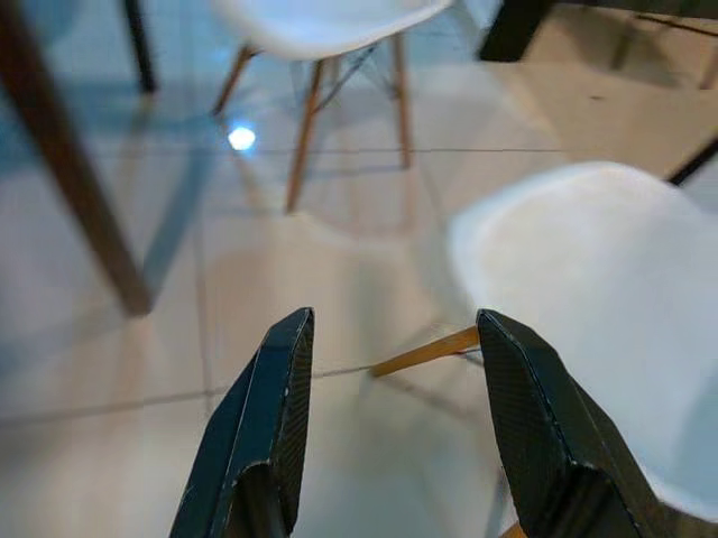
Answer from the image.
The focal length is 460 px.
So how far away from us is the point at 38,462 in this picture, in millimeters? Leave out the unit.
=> 730
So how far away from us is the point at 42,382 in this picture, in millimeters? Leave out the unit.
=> 761
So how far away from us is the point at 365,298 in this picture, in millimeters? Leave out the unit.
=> 897
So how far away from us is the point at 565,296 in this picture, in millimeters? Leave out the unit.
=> 494
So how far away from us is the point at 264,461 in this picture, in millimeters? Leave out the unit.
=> 66
